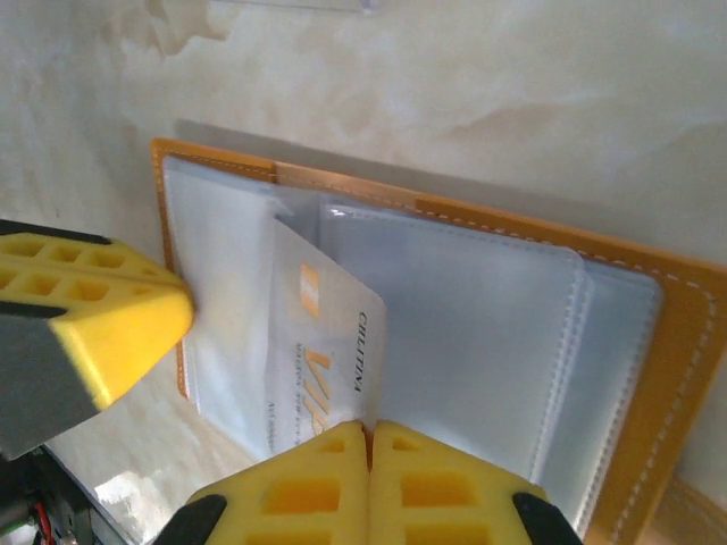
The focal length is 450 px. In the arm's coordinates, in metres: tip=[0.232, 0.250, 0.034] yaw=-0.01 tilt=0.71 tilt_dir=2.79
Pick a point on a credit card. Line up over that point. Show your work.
Credit card: pixel (326, 346)
Spot straight below the gripper: (418, 407)
Gap right in the picture ≈ -0.018 m
Gap up in the picture ≈ 0.016 m
Picture right, in the arm's axes = (cos(yaw), sin(yaw)) = (cos(-0.01), sin(-0.01)) = (1.000, -0.010)
Picture up, in the arm's axes = (-sin(yaw), cos(yaw)) = (0.010, 1.000)
Move = gap right * picture right + gap up * picture up = -0.018 * (1.000, -0.010) + 0.016 * (0.010, 1.000) = (-0.018, 0.016) m
New position = tip + move = (0.232, 0.250) + (-0.018, 0.016) = (0.214, 0.266) m
Distance to move = sqrt((-0.018)^2 + 0.016^2) = 0.024 m
Lined up to begin with (within 0.02 m)? 0.024 >= 0.02, so no
